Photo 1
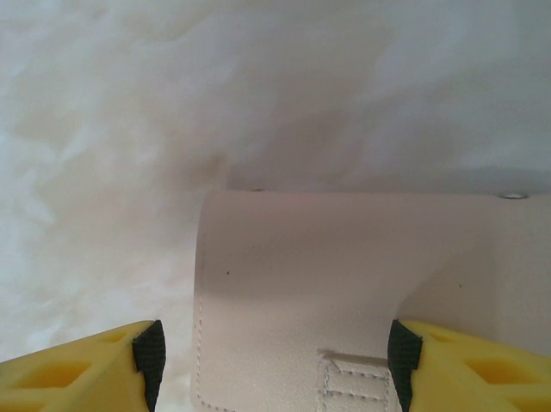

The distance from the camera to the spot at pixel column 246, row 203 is 109 millimetres.
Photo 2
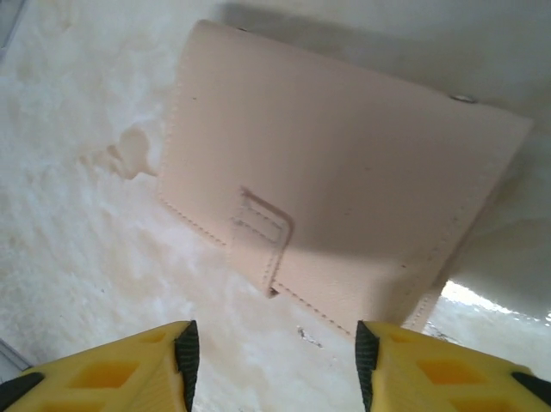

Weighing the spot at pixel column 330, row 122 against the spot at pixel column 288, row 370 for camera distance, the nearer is the spot at pixel column 330, row 122.
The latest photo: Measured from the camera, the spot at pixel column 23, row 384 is 60 millimetres away.
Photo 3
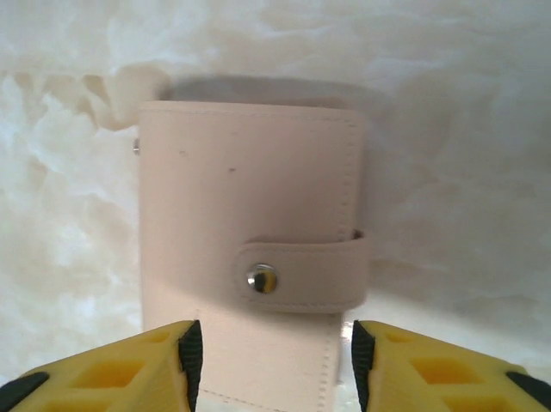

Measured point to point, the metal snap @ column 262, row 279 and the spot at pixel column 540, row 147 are 91 millimetres apart.
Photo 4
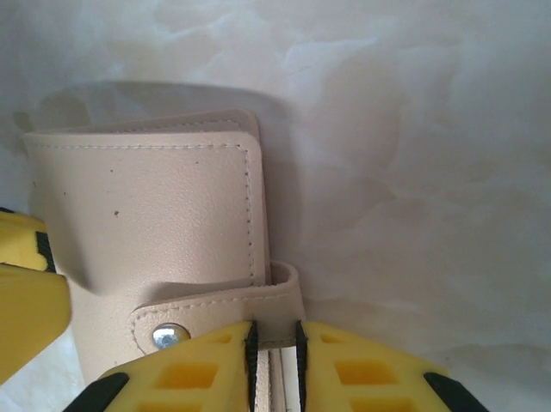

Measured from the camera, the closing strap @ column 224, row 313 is 87 millimetres away.
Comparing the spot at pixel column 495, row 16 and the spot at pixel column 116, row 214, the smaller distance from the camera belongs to the spot at pixel column 495, row 16.
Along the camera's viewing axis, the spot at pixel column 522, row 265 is 72 millimetres out.
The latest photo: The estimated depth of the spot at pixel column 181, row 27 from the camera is 90 millimetres.
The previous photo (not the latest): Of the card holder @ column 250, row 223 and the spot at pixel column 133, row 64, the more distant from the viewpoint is the spot at pixel column 133, row 64.
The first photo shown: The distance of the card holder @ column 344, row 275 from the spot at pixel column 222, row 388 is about 54 millimetres.
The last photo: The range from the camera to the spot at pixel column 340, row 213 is 85 millimetres.
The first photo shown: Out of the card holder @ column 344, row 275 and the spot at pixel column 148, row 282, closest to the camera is the card holder @ column 344, row 275.
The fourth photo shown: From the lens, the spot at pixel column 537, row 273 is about 72 millimetres away.
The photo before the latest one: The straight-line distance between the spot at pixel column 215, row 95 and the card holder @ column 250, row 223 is 50 millimetres.
